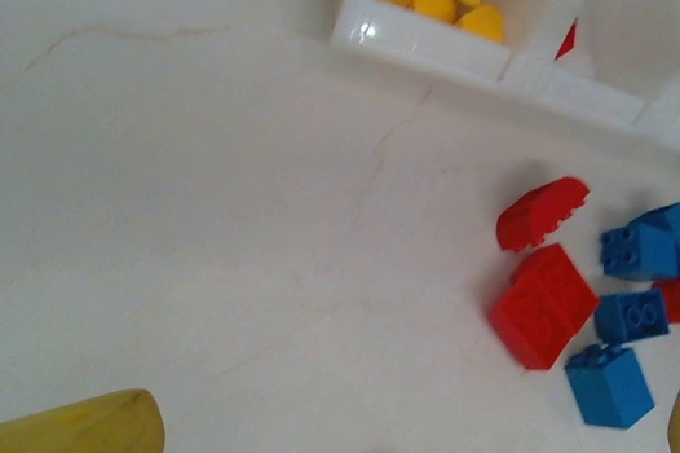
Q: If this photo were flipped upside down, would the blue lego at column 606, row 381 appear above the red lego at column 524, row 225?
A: yes
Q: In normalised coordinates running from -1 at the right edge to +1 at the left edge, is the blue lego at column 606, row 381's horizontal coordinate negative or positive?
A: negative
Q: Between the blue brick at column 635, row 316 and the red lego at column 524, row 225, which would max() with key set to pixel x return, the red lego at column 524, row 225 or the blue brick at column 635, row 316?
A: the blue brick
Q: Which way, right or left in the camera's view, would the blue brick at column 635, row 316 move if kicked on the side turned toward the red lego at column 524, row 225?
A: right
